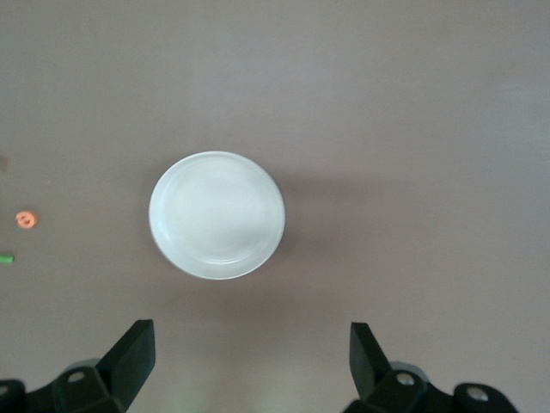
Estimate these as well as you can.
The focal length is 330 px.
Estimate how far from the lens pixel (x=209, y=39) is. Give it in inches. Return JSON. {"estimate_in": 17.8}
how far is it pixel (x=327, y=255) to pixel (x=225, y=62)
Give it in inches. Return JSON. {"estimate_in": 12.9}
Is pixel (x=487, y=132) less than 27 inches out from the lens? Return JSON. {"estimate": true}
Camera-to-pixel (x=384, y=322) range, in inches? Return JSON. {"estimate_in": 22.4}
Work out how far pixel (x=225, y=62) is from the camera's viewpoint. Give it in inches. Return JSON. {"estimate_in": 18.1}
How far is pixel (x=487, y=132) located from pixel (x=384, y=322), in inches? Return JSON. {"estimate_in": 13.5}
